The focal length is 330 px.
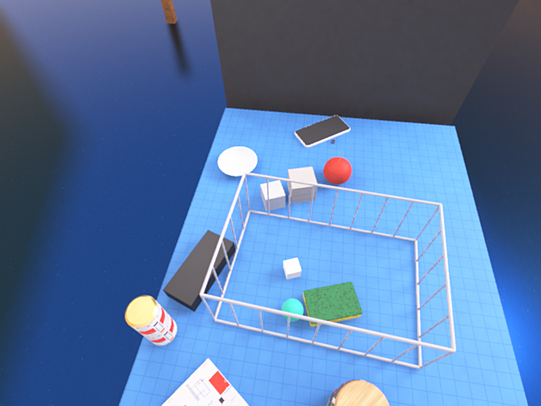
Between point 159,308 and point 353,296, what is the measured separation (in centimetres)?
36.6

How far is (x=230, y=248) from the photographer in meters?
0.713

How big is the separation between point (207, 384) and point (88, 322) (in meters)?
1.196

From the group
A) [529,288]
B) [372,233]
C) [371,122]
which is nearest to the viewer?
[372,233]

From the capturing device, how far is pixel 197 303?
25.92 inches

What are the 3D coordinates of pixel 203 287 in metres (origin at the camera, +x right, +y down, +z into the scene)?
(-0.111, 0.141, 0.541)

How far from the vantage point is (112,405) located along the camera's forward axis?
51.44 inches

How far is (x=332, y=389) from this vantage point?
580 millimetres

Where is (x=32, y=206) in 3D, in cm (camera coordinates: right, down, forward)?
(-138.2, 2.2, 189.5)

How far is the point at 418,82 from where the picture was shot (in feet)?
3.047

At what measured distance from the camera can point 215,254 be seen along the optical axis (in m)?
0.576

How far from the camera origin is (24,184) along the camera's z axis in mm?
1996

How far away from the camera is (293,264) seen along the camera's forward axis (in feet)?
2.260

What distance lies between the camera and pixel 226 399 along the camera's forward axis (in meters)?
0.565

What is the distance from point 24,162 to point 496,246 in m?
2.835

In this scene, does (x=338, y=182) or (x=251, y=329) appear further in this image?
(x=338, y=182)

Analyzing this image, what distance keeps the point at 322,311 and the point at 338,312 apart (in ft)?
0.098

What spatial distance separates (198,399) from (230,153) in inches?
23.02

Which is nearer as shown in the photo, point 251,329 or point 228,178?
point 251,329

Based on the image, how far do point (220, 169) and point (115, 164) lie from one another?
1.470 m

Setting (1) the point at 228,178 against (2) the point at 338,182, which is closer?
(2) the point at 338,182

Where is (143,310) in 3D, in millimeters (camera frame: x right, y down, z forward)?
(-209, 177, 534)

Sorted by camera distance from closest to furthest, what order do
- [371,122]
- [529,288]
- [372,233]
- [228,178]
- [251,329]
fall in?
1. [251,329]
2. [372,233]
3. [228,178]
4. [371,122]
5. [529,288]
